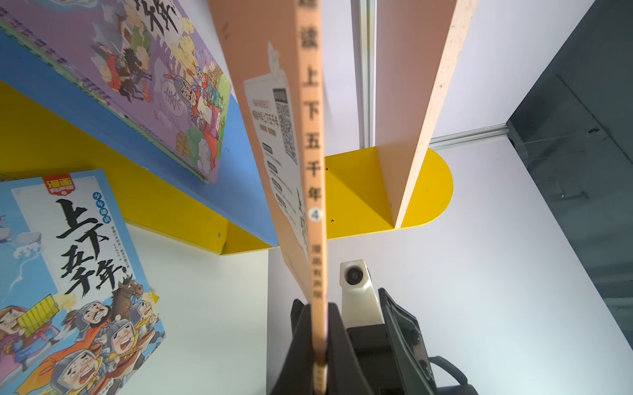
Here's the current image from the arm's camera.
From the viewpoint of this photo, the spot at x=139, y=317 is 28.7 centimeters away.
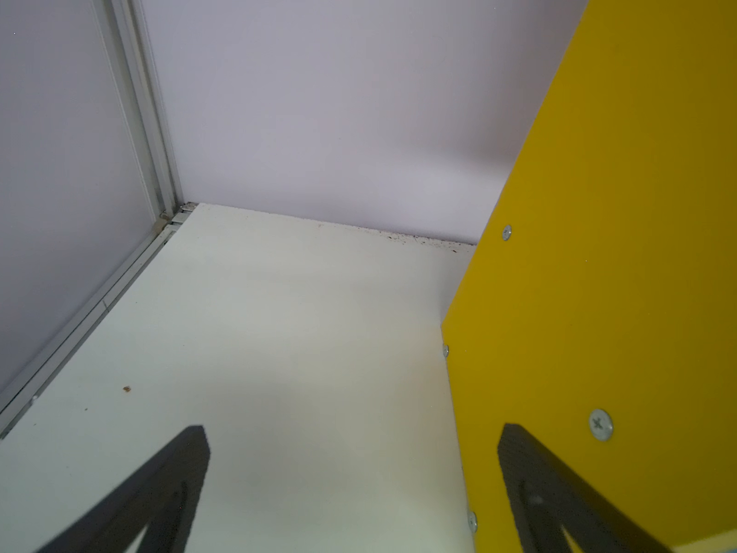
From the viewpoint of this photo, the spot at x=708, y=231 is 10.4 centimeters away.
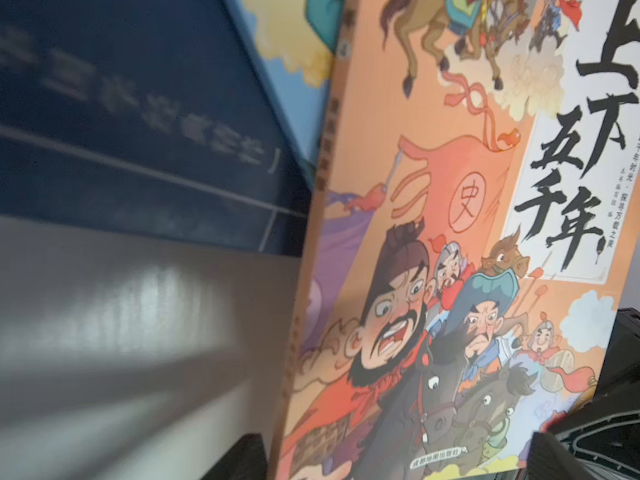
From the viewpoint of this photo, the spot at x=608, y=265 is 14.0 centimeters away.
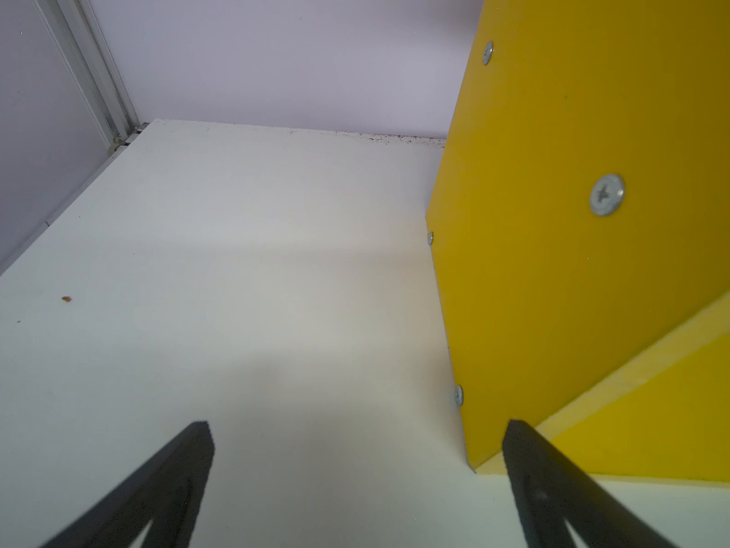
From the viewpoint of this photo, the spot at x=520, y=174 is 13.2 centimeters away.
